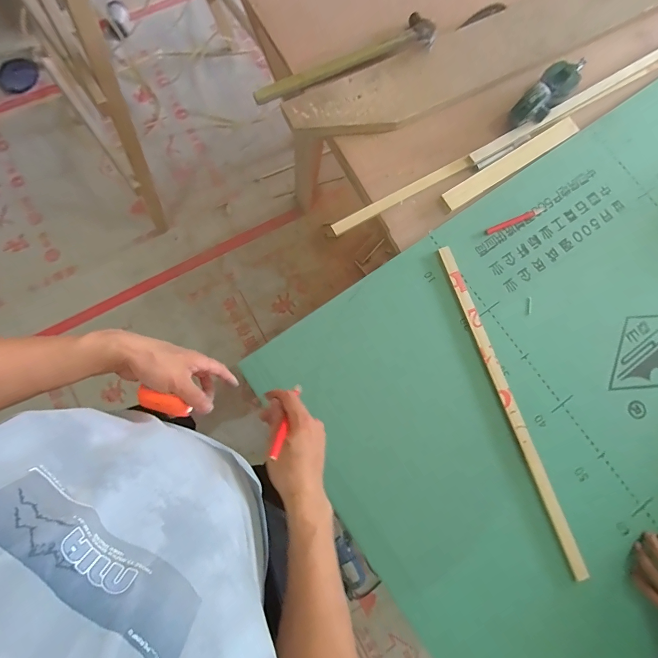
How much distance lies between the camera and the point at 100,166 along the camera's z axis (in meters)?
1.415

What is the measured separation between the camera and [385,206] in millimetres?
667

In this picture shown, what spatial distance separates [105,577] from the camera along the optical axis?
221mm

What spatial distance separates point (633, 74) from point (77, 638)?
114.0 centimetres

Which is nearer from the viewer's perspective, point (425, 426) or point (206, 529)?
point (206, 529)

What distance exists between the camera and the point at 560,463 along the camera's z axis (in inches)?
23.66

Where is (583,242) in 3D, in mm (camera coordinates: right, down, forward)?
(466, -158, 670)

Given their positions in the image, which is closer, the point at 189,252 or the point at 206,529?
the point at 206,529

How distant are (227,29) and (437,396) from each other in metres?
1.679

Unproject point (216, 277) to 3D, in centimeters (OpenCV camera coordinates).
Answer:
(-43.0, -19.8, 139.5)

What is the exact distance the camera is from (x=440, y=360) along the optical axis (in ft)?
2.195

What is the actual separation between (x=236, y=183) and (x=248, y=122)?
29.0 cm

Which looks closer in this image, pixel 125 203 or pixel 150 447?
pixel 150 447

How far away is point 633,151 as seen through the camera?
2.338ft

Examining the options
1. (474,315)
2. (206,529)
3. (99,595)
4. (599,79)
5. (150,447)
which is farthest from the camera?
(599,79)

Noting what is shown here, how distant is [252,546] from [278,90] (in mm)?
744

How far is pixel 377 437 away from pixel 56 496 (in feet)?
1.817

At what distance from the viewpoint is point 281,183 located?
1483mm

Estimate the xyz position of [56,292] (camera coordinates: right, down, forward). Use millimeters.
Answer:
(-967, -130, 1298)

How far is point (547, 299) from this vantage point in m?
0.647

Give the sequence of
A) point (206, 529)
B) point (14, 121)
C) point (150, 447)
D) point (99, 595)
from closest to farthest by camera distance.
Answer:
1. point (99, 595)
2. point (206, 529)
3. point (150, 447)
4. point (14, 121)

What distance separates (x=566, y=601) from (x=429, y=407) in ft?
1.125

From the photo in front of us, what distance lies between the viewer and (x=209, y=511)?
33.2 centimetres
